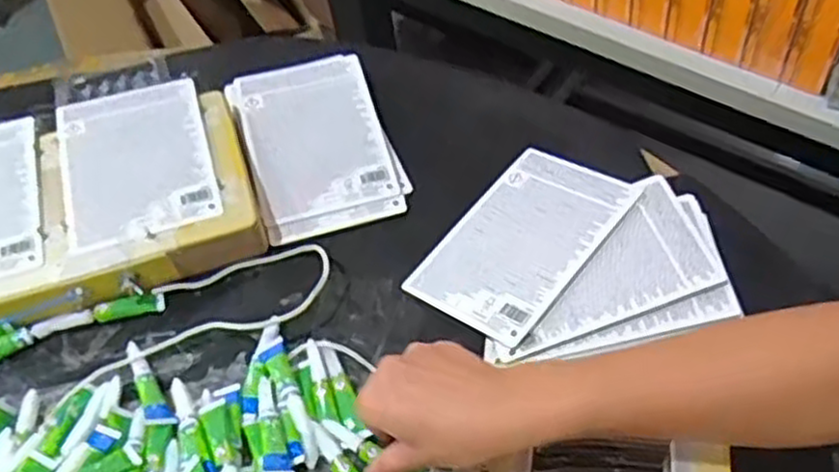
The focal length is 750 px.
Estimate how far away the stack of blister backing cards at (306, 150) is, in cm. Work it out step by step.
Endpoints: (292, 66), (342, 231)
Real size ~ 15.2 cm
Size in pixels = sqrt((342 - 292)**2 + (231 - 66)**2) = 172 px
Depth = focal length * real size / size in pixels = 750 * 15.2 / 172 = 66.3 cm
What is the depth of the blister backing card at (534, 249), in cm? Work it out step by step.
Endpoints: (580, 166), (457, 321)
Real size ~ 15.4 cm
Size in pixels = sqrt((580 - 457)**2 + (321 - 166)**2) = 198 px
Depth = focal length * real size / size in pixels = 750 * 15.4 / 198 = 58.3 cm
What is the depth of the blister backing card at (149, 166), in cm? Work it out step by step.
Endpoints: (61, 184), (210, 150)
Real size ~ 12.6 cm
Size in pixels = sqrt((210 - 61)**2 + (184 - 150)**2) = 153 px
Depth = focal length * real size / size in pixels = 750 * 12.6 / 153 = 61.8 cm
